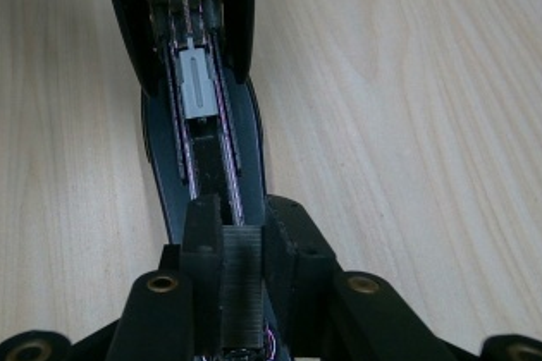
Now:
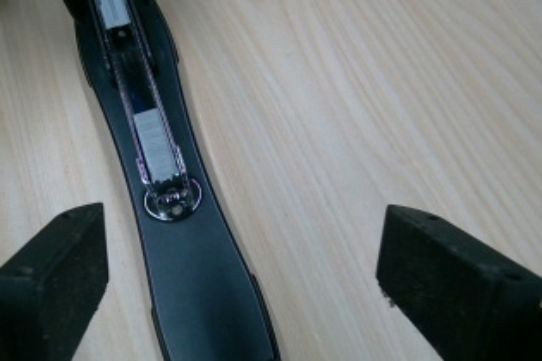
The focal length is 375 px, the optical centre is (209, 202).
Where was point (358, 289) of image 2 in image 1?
out of view
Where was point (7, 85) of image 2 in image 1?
[51, 143]
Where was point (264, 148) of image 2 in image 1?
hidden
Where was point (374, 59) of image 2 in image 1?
[514, 179]
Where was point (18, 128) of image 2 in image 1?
[56, 202]
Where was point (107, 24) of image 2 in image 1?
[187, 111]
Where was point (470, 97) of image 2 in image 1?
out of view
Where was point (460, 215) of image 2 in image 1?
out of view
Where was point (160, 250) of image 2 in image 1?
out of view
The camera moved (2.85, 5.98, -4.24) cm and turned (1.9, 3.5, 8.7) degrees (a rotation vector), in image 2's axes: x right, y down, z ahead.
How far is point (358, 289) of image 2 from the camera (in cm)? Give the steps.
Same point in image 1: out of view, so can't triangulate
Depth by eye ≈ 18.2 cm
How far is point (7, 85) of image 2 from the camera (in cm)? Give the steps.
Same point in image 1: (51, 143)
Lens distortion: small
Corrected for the turn = (51, 143) rotated by (-1.9, -3.5, -8.7) degrees = (18, 181)
Shift in y = 181 − 85 = 96 px
Pixels from centre = 181 − 202 = -21 px
Depth = (focal length × move down − pixels from centre × move ahead) / shift = (375 × 5.98 − (-21) × (-4.24)) / 96 = (2242.5 − 89.04) / 96 = 2153.46 / 96 = 22.4 cm
